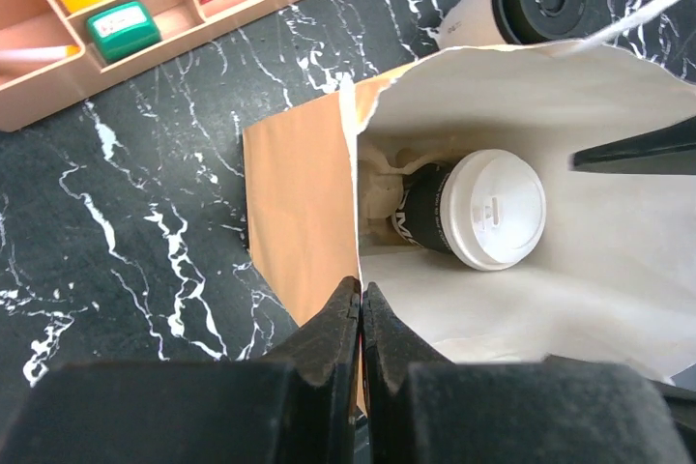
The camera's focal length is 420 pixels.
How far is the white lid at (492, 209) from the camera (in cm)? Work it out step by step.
True size ≈ 7.2 cm
Endpoints: (441, 209), (545, 209)
Size in pixels = 545 - 441 = 104 px
Depth = focal length * true size / size in pixels = 420 * 7.2 / 104 = 29.1 cm
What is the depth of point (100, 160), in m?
0.327
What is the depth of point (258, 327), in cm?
39.0
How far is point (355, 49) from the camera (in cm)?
39.1
